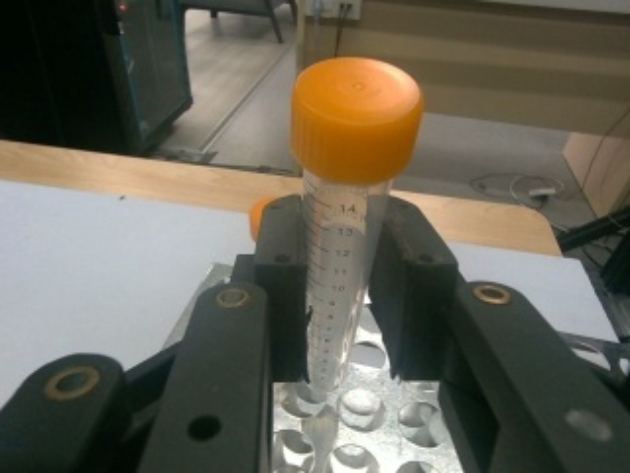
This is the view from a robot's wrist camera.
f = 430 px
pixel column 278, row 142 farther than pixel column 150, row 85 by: 0.32 m
